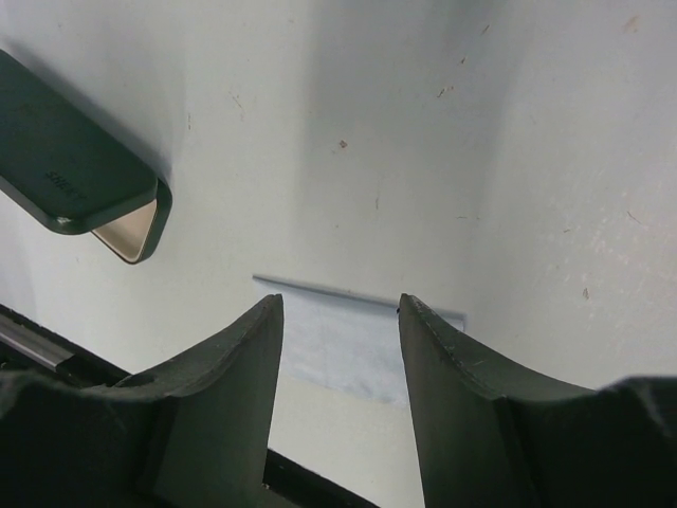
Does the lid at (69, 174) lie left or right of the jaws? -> left
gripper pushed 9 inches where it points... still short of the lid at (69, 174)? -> no
